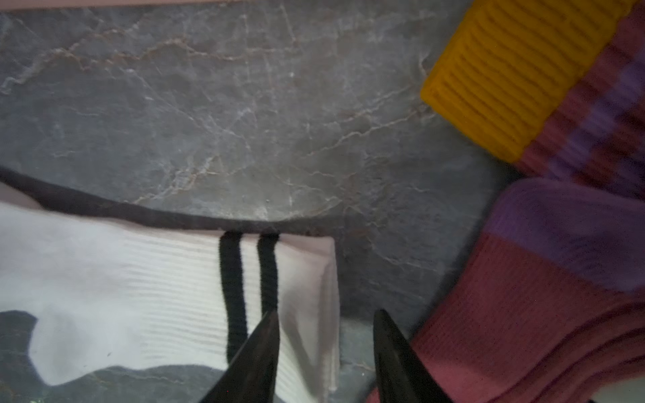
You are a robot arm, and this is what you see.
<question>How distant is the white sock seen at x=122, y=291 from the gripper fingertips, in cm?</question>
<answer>~10.9 cm</answer>
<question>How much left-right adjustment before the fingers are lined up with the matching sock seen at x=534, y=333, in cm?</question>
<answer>right: 8.3 cm</answer>
